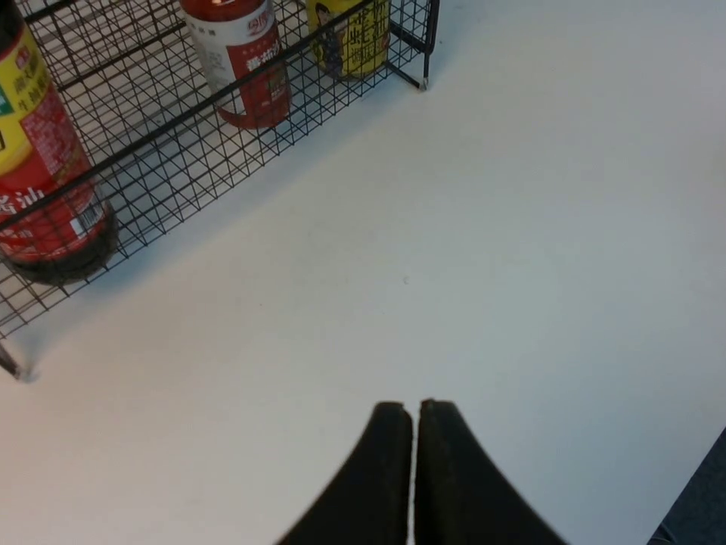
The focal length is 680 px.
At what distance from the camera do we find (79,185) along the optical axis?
36.4 cm

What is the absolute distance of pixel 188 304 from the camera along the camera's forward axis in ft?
1.500

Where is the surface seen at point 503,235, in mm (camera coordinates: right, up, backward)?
(103, 28, -496)

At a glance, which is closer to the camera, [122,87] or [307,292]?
[307,292]

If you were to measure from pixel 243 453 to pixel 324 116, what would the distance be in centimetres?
27.9

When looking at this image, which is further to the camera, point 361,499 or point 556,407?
point 556,407

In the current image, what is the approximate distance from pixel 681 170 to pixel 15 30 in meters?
0.469

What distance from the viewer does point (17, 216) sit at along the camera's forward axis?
347 millimetres

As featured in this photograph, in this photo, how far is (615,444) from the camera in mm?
412

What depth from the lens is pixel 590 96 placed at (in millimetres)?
583

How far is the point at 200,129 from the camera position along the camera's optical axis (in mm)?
542

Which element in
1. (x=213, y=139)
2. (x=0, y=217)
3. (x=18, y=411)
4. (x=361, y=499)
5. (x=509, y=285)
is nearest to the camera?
(x=361, y=499)

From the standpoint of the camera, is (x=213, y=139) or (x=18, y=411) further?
(x=213, y=139)

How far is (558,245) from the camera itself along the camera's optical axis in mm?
493

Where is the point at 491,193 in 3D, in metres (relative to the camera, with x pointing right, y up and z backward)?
(0.099, 0.060, -0.517)

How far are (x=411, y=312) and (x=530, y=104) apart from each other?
23.2 cm

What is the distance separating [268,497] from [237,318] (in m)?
0.119

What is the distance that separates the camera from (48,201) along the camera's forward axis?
352 millimetres

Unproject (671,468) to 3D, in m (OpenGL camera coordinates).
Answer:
(0.187, -0.119, -0.406)

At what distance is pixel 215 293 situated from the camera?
462 millimetres

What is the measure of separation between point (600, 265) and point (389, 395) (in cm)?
18.5

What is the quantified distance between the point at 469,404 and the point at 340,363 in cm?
8.5

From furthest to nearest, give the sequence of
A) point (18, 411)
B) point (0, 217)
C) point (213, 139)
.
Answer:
point (213, 139) → point (18, 411) → point (0, 217)
